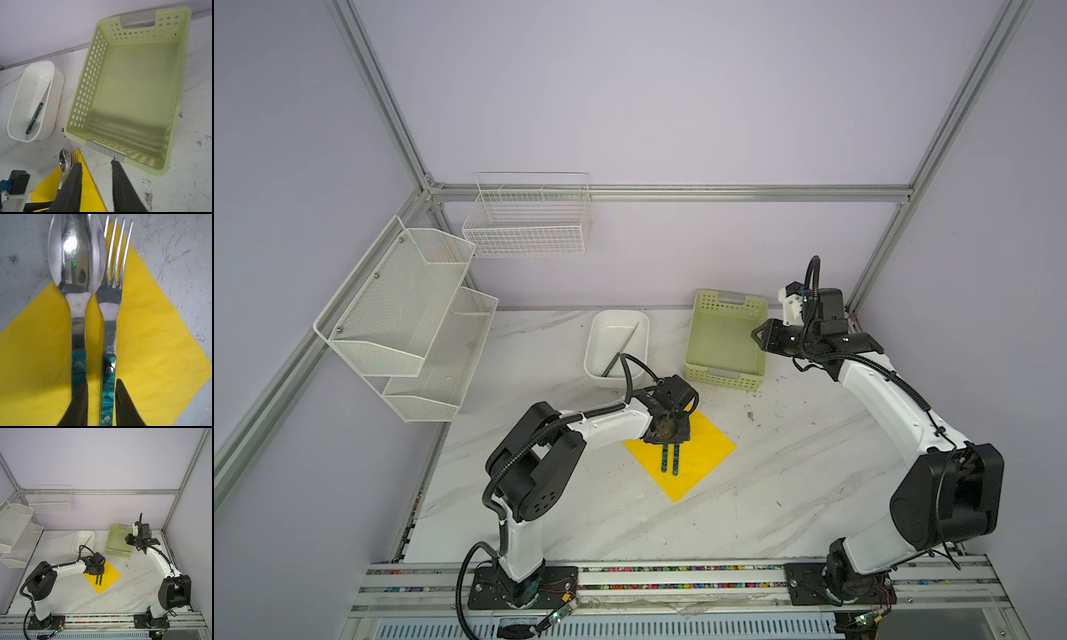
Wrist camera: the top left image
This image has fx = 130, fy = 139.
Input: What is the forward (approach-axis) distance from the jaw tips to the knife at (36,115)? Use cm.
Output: 31.1
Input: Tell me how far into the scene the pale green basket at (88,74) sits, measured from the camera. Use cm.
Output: 33.6
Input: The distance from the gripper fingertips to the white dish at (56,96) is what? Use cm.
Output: 34.9
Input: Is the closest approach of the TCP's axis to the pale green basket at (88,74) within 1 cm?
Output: no
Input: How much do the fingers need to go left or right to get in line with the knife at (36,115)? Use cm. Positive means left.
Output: 20.3
